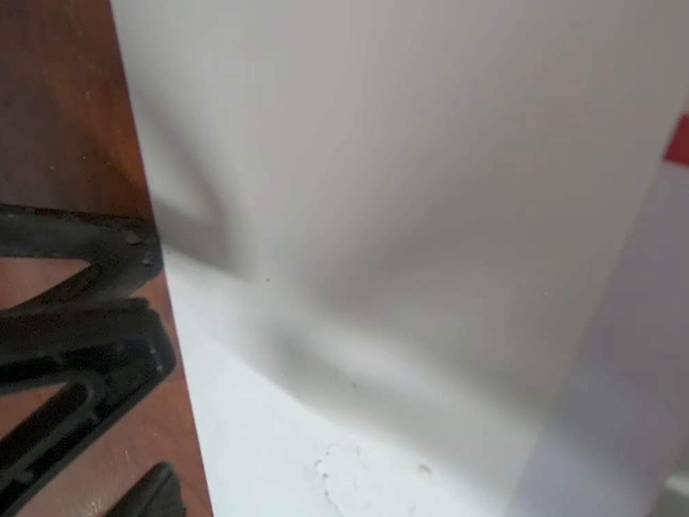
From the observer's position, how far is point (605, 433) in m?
0.086

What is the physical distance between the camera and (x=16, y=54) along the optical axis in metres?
0.114

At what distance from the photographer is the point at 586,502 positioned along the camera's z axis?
3.26 inches

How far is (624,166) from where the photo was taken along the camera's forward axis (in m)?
0.066

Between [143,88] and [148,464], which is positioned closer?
[143,88]

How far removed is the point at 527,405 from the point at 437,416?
21 millimetres

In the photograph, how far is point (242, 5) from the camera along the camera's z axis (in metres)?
0.081

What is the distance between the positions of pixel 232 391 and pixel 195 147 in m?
0.066

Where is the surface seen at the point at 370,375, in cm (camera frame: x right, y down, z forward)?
(0.6, 2.5, 10.8)

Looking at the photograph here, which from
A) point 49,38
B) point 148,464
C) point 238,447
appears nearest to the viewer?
point 49,38

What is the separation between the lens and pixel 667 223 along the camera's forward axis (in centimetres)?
6.6

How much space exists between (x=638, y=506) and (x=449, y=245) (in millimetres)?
60

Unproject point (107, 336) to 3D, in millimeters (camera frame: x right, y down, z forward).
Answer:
(-41, 12, 83)

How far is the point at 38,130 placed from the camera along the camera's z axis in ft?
0.402

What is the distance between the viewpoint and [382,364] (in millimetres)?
105

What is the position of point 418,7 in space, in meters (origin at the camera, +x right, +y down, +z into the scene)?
(0.011, -0.036, 0.068)

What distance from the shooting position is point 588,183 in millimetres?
69

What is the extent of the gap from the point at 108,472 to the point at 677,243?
0.691 feet

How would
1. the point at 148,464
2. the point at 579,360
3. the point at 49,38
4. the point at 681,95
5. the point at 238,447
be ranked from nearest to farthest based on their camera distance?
the point at 681,95 → the point at 579,360 → the point at 49,38 → the point at 238,447 → the point at 148,464

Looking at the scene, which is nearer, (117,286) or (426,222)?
(426,222)

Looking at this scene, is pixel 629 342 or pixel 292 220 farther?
pixel 292 220

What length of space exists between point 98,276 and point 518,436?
0.333 feet

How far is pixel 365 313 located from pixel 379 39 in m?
0.052
